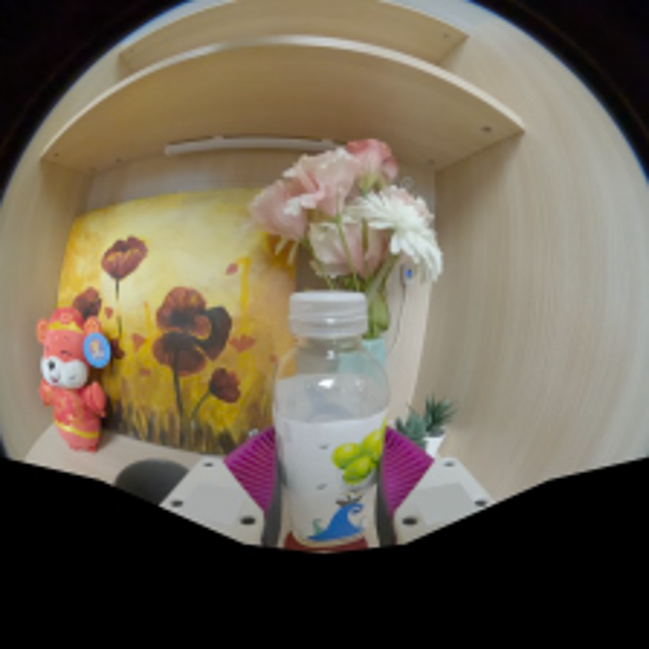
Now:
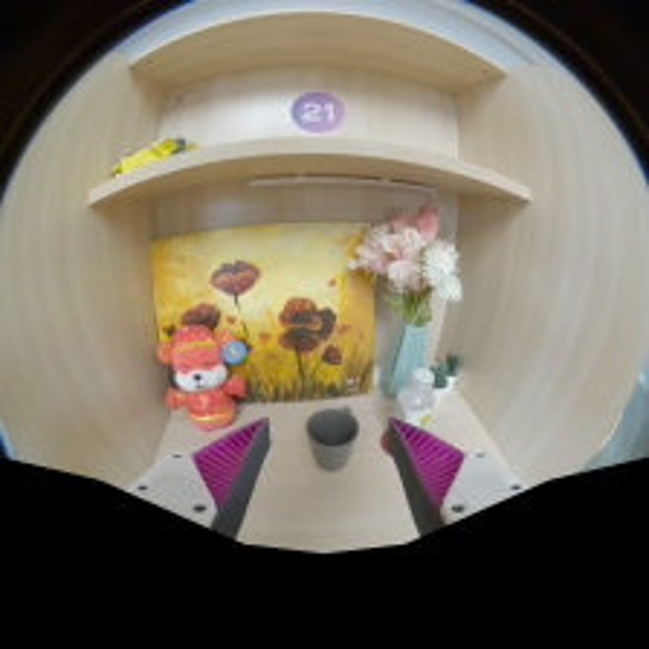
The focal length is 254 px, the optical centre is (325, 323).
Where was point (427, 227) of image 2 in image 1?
[365, 146]
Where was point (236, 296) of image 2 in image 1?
[117, 281]
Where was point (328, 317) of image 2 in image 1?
[221, 321]
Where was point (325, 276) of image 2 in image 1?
[224, 259]
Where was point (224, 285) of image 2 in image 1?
[111, 266]
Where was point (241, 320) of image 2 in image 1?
[118, 313]
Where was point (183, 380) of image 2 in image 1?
[44, 368]
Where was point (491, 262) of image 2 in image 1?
[488, 239]
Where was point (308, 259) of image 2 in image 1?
[205, 234]
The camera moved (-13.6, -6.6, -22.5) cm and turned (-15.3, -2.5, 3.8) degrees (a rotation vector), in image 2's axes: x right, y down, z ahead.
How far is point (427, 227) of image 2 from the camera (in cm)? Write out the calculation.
Same point in image 1: (365, 146)
Lens distortion: too large to triangulate
Depth ≈ 37.3 cm
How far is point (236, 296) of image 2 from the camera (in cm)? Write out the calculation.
Same point in image 1: (117, 281)
Lens distortion: too large to triangulate
Depth ≈ 50.9 cm
